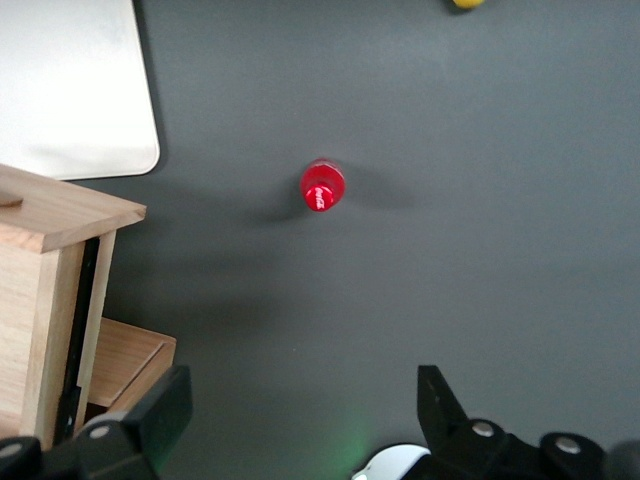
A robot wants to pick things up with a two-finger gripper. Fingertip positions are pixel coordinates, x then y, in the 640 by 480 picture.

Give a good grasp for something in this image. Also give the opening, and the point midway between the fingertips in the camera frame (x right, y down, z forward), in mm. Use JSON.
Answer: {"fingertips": [[295, 184], [349, 187]], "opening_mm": 56, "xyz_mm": [-3, -56, 401]}

